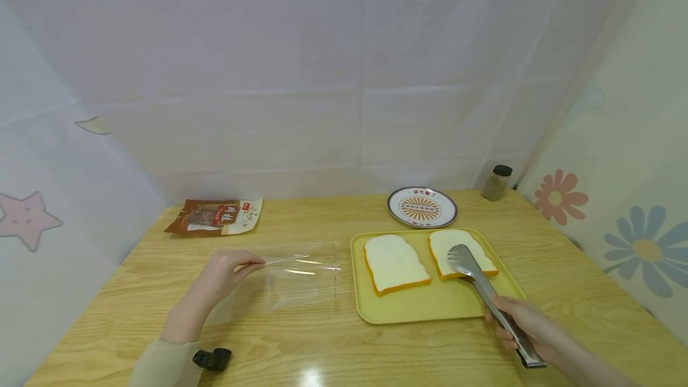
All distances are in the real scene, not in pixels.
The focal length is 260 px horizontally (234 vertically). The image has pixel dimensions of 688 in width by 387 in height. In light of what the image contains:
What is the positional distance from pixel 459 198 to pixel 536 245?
213 mm

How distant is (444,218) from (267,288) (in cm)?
43.6

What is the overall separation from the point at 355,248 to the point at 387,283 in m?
0.107

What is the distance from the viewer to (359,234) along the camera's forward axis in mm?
575

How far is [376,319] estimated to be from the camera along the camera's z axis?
0.433 metres

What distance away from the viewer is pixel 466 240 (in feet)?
1.803

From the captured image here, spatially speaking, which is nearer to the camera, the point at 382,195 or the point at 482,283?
the point at 482,283

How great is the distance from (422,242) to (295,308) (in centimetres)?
29.2

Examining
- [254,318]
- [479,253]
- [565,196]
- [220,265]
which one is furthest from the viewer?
[565,196]

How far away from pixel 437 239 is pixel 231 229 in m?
0.472

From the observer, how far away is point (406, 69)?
496 mm

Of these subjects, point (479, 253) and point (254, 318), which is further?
point (479, 253)

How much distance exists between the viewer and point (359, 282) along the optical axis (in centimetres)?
48.0

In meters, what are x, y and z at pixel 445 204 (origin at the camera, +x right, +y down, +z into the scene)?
(0.246, 0.034, 0.674)

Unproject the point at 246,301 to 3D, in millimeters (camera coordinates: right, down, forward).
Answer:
(-189, 214, 458)

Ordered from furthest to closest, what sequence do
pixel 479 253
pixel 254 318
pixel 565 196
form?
pixel 565 196
pixel 479 253
pixel 254 318

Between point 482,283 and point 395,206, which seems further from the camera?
point 395,206

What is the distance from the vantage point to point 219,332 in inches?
16.37

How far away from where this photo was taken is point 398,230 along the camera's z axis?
60.0 cm

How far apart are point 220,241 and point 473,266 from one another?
53.3cm

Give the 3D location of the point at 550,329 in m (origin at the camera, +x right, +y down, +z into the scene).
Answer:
(0.246, 0.187, 0.318)

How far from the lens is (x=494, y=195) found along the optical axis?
2.316ft

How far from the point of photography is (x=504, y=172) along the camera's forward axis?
0.665 m
